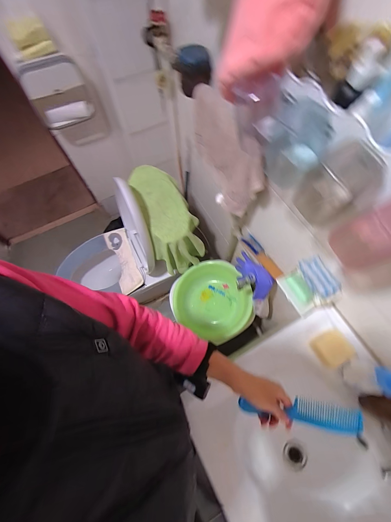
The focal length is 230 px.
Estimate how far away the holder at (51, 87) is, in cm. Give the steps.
Edges: (41, 57), (69, 125)
Real size ≈ 30.1 cm
Apparent size = √((69 - 41)² + (125 - 57)²) = 74 px
Distance = focal length · real size / apparent size = 230 · 30.1 / 74 = 93.6 cm
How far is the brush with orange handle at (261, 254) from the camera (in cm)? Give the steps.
Edges: (241, 235), (279, 277)
Real size ≈ 20.0 cm
Apparent size = √((279 - 241)² + (277 - 235)²) = 57 px
Distance = focal length · real size / apparent size = 230 · 20.0 / 57 = 80.7 cm
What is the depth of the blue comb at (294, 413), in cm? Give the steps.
Edges: (239, 398), (363, 424)
Real size ≈ 23.8 cm
Apparent size = √((363 - 239)² + (424 - 398)²) = 127 px
Distance = focal length · real size / apparent size = 230 · 23.8 / 127 = 43.1 cm
